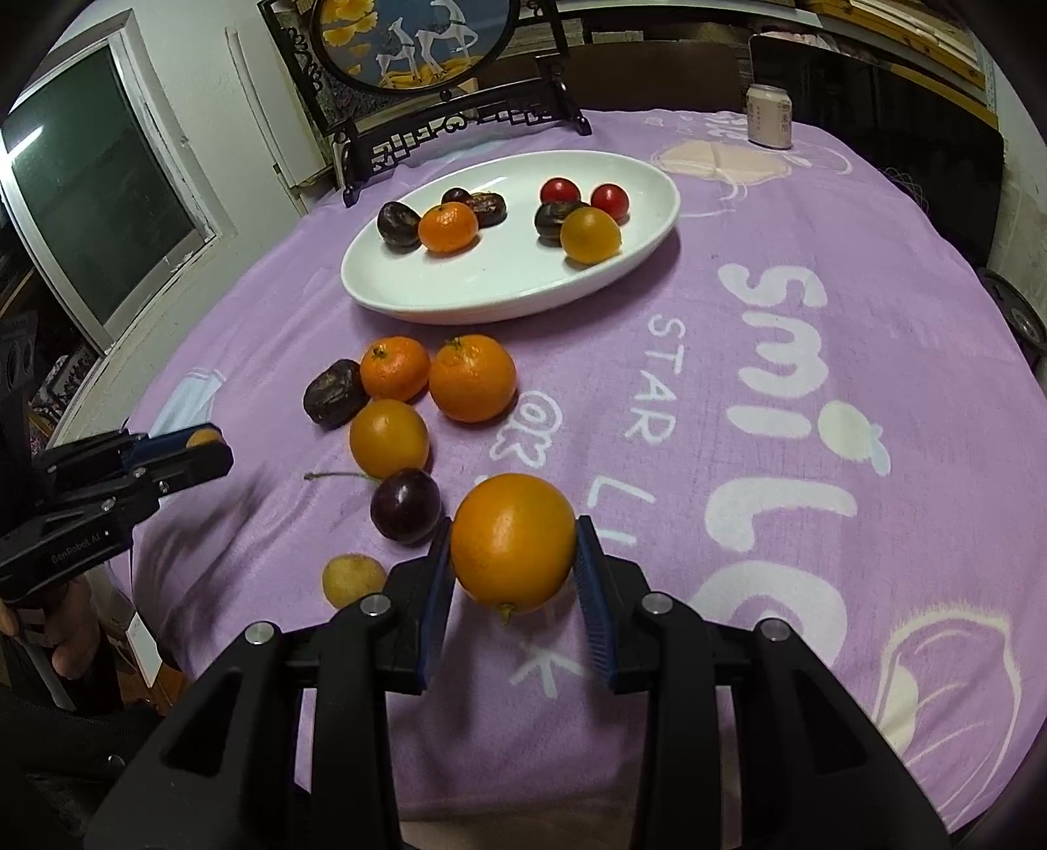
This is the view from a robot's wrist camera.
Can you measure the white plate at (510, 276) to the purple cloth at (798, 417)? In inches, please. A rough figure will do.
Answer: 7 in.
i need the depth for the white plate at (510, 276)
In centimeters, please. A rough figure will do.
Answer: 25 cm.
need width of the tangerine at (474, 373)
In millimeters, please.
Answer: 39 mm.
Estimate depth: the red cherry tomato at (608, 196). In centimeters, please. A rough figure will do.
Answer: 25 cm.
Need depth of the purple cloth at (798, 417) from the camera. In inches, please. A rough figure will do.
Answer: 6 in.
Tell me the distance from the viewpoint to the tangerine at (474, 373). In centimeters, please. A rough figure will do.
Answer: 17 cm.
